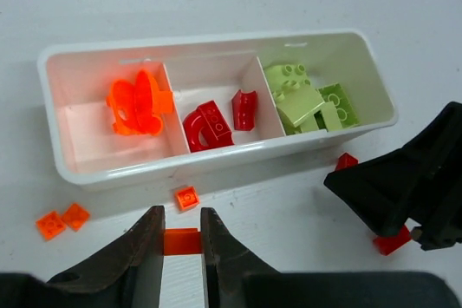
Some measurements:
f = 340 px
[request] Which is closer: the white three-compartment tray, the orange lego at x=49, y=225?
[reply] The orange lego
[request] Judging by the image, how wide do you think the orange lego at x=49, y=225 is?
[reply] 1.7 cm
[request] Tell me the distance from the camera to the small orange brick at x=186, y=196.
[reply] 27.9 cm
